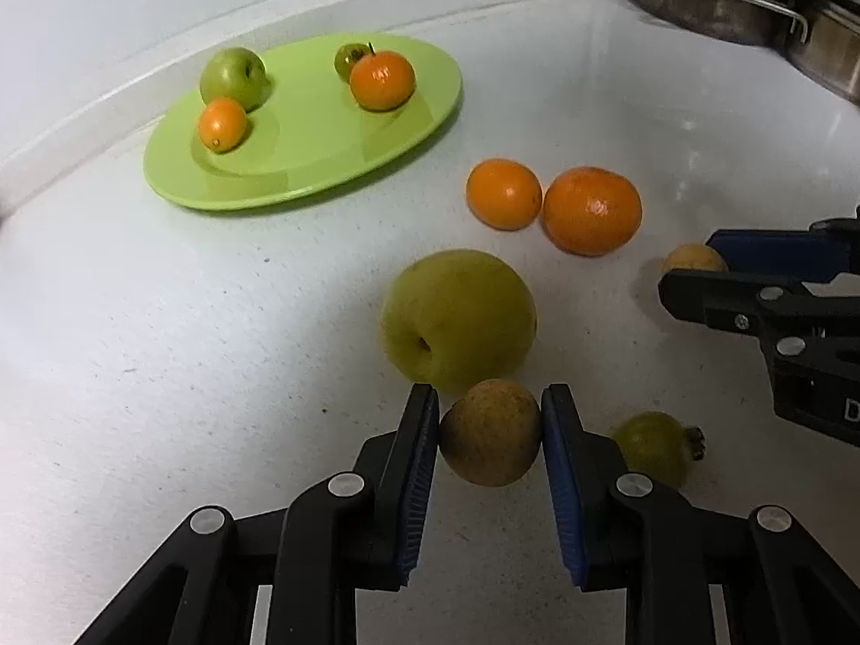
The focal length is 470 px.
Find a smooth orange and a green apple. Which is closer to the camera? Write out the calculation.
Smooth orange: pixel (593, 210), depth ≈ 18.8 cm
Green apple: pixel (458, 316), depth ≈ 13.6 cm
Compare the depths: 13.6 < 18.8
Answer: green apple
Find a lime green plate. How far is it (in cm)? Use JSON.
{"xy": [310, 141], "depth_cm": 26.6}
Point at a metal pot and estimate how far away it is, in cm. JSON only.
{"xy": [856, 55], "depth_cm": 33.0}
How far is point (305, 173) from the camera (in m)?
0.24
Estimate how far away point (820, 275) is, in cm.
13.5
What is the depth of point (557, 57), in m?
0.36
